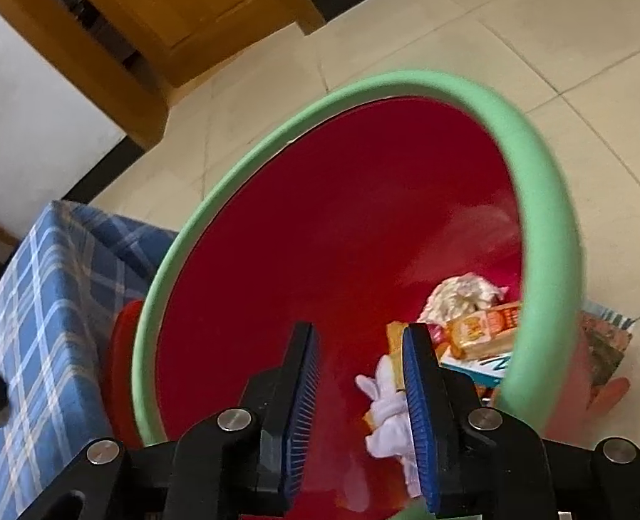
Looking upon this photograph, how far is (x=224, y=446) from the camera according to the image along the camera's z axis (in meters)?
0.075

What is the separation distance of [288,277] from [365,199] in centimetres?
8.1

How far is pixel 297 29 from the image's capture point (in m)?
1.629

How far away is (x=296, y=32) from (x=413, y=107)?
1649 millimetres

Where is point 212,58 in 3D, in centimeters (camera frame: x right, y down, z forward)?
(-52.7, -93.0, 188.0)

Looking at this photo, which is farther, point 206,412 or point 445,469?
point 206,412

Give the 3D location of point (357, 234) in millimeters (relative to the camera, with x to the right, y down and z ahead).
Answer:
(28, -19, 326)

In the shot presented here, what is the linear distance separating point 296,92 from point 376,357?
1.161m

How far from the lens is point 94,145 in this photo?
1.801m

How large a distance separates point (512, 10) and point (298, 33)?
0.901 metres

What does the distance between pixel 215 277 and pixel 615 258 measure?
23.96 inches

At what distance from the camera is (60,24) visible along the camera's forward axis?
1.417 m

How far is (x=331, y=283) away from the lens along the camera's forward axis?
1.137 feet

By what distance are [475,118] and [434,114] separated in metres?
0.046

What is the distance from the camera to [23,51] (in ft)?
4.462

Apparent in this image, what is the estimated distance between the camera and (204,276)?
0.289 m

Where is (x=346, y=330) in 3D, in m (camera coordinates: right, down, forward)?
(0.022, 0.060, 0.374)

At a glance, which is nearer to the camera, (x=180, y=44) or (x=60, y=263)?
(x=60, y=263)

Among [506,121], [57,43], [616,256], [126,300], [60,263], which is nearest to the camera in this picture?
[506,121]

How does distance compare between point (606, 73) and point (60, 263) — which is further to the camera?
point (606, 73)

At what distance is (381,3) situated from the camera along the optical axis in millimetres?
1384

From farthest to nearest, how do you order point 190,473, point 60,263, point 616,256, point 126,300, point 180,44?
point 180,44, point 616,256, point 126,300, point 60,263, point 190,473

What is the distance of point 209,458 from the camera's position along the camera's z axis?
2.83 inches
